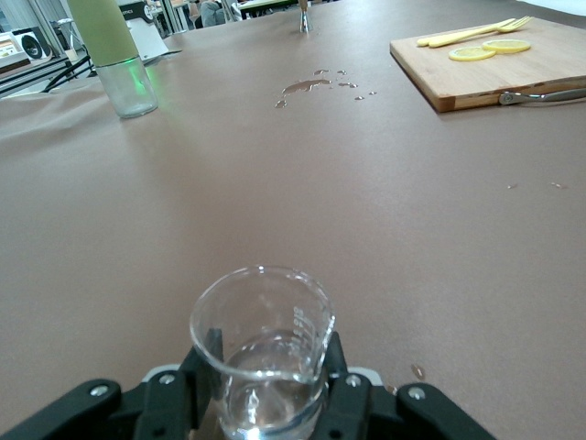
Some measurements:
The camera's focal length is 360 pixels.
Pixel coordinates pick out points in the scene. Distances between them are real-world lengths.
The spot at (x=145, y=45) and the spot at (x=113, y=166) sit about 76.8 centimeters from each other.
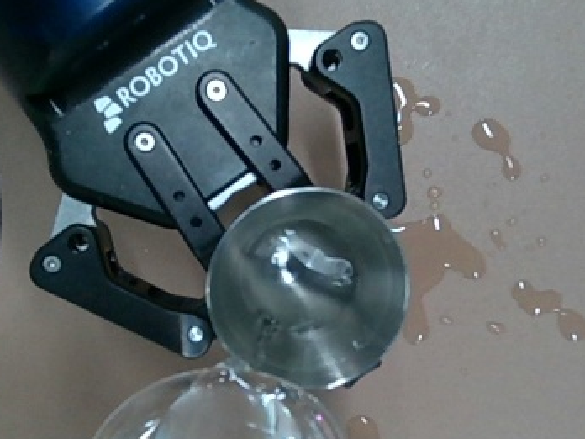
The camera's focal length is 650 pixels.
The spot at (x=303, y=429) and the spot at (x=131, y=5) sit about 10.6 centimeters from each other.
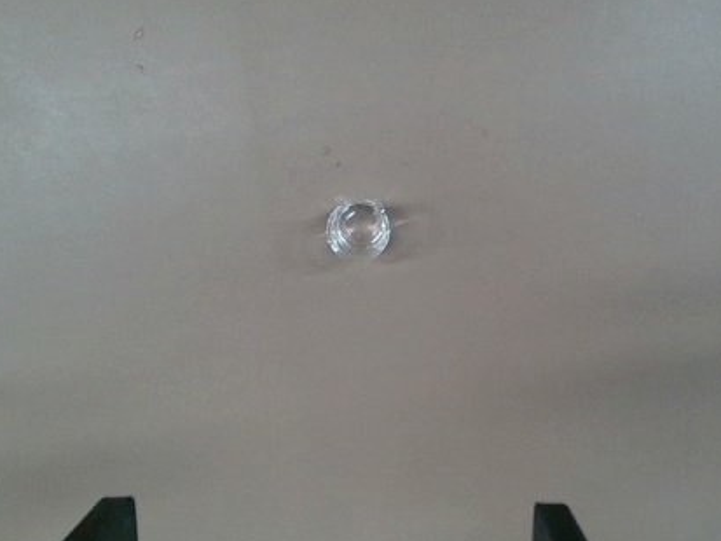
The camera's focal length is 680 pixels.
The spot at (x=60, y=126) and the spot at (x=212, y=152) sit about 13.0 centimeters from each other.
